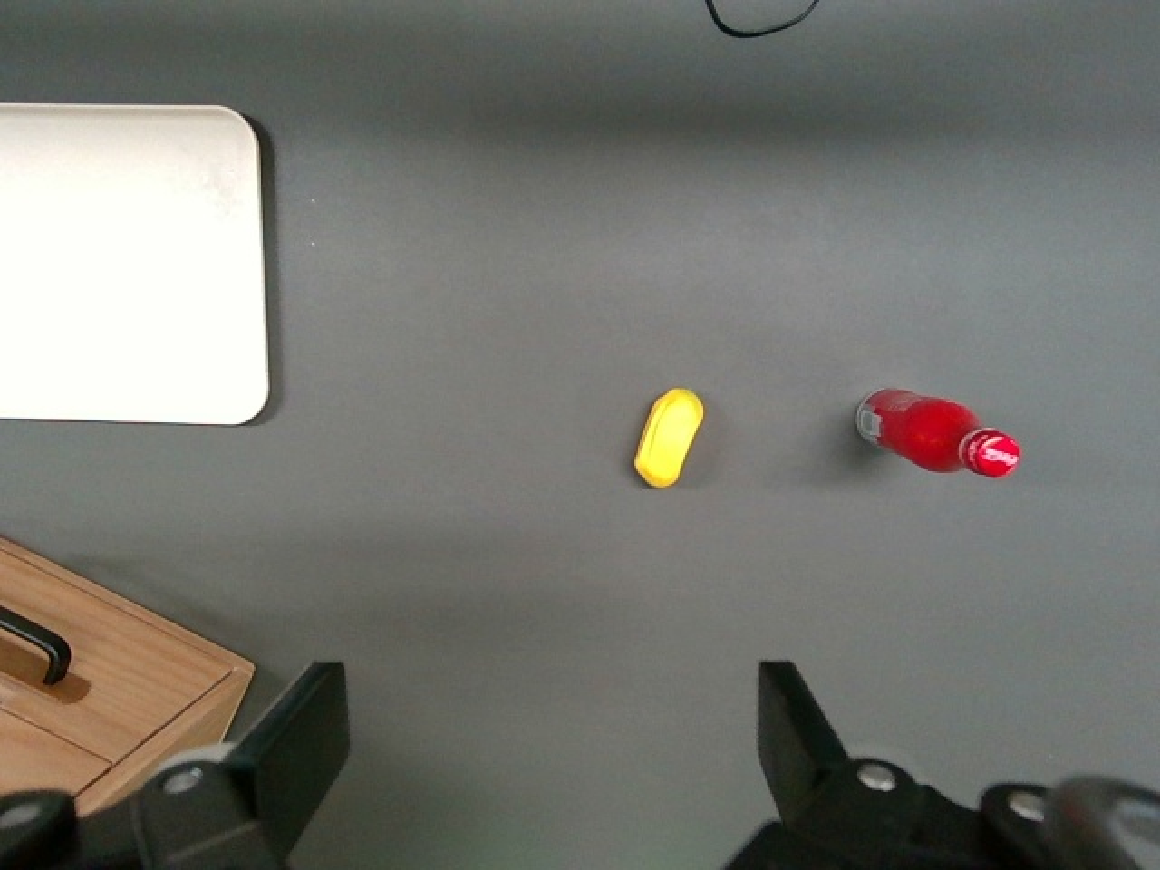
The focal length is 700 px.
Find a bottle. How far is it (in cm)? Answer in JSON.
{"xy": [928, 430], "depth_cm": 46.8}
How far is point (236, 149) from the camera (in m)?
0.58
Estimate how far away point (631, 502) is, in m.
0.61
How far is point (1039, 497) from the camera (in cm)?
60.2
